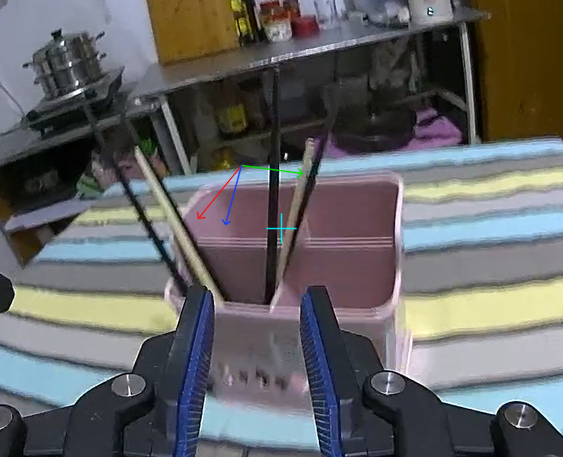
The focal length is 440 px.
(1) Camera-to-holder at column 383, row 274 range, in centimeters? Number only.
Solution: 26.1
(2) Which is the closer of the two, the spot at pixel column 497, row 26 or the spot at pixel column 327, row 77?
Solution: spot at pixel column 497, row 26
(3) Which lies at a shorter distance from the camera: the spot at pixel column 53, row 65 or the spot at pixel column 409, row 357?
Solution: spot at pixel column 409, row 357
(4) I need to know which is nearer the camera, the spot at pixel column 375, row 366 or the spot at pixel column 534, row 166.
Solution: spot at pixel column 375, row 366
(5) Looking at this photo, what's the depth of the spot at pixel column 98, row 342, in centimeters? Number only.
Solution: 40.1
